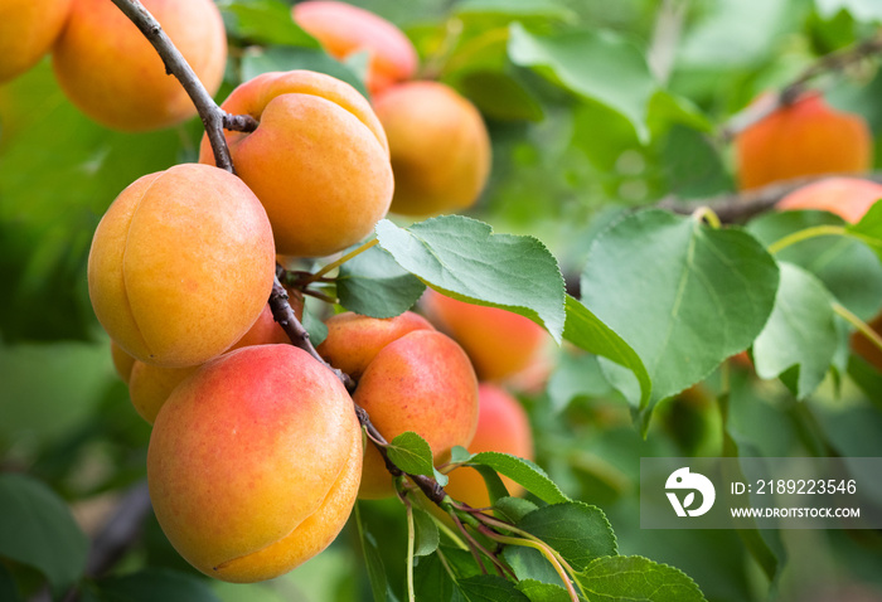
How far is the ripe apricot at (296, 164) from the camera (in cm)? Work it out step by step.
Edges: (263, 73), (350, 247)
True span ~ 4.4 cm
Apparent span = sqrt((350 - 263)**2 + (247 - 73)**2) = 195 px
Focal length ~ 3480 px
Depth = focal length * true span / apparent span = 3480 * 4.4 / 195 = 78.5 cm
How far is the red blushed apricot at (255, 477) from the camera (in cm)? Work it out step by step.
Edges: (255, 346), (255, 582)
True span ~ 5.2 cm
Apparent span = 582 - 346 = 236 px
Depth = focal length * true span / apparent span = 3480 * 5.2 / 236 = 76.7 cm
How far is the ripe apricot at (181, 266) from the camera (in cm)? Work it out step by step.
Edges: (185, 163), (185, 367)
True span ~ 4.5 cm
Apparent span = 367 - 163 = 204 px
Depth = focal length * true span / apparent span = 3480 * 4.5 / 204 = 76.8 cm
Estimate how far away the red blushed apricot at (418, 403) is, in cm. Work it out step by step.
Edges: (391, 342), (391, 496)
True span ~ 3.6 cm
Apparent span = 496 - 342 = 154 px
Depth = focal length * true span / apparent span = 3480 * 3.6 / 154 = 81.4 cm
